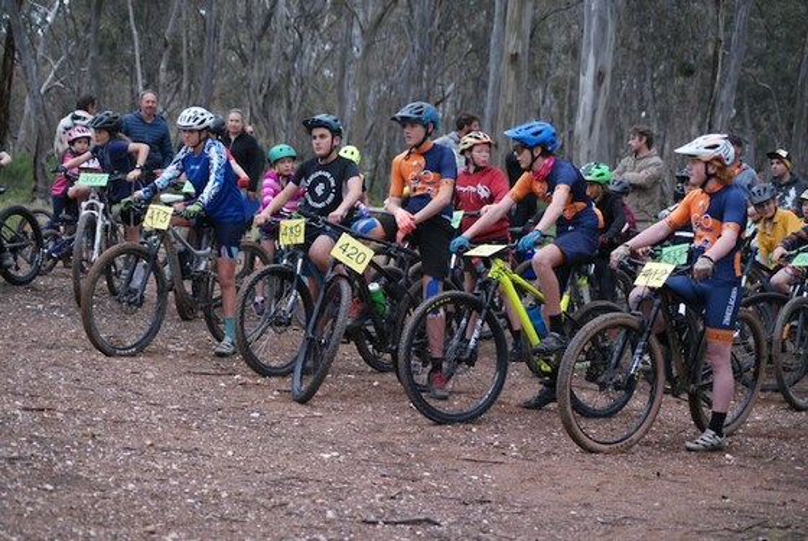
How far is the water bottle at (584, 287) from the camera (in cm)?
1420.0
